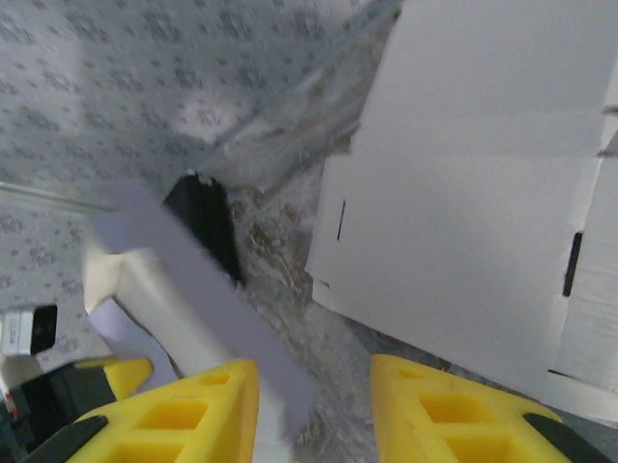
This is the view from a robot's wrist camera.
Which is at a greater distance from the camera, the spot at pixel (236,427) or the spot at pixel (173,373)?
(A) the spot at pixel (173,373)
(B) the spot at pixel (236,427)
A
The spot at pixel (164,439) further away than the spot at pixel (421,352)?
(A) Yes
(B) No
B
Which is closer: the spot at pixel (500,152), the spot at pixel (582,267)?
(A) the spot at pixel (500,152)
(B) the spot at pixel (582,267)
B
Depth of the spot at pixel (488,406) from the viewer?
(A) 35 mm
(B) 66 mm
B
Estimate, in the real 3D scene, the distance from the spot at pixel (173,373) to the spot at pixel (488,406).
(A) 325 mm
(B) 641 mm
(C) 456 mm
A
